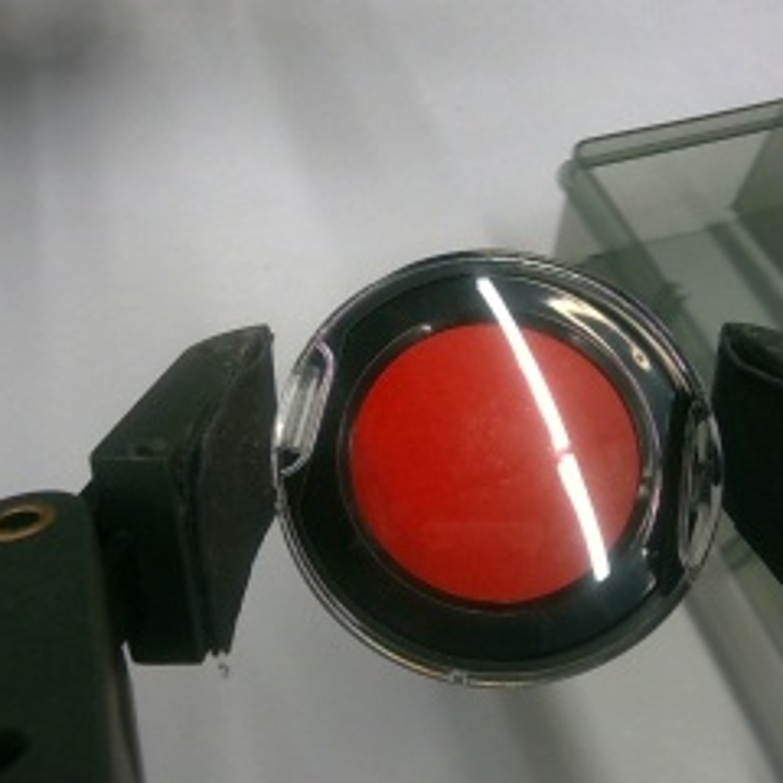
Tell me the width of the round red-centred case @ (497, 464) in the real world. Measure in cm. 5.8 centimeters
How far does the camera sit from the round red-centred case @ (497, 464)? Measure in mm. 91 millimeters
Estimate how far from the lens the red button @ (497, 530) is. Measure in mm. 90 millimeters
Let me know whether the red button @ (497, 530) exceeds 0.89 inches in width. yes
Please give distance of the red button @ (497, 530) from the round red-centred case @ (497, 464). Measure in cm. 0.8 centimeters
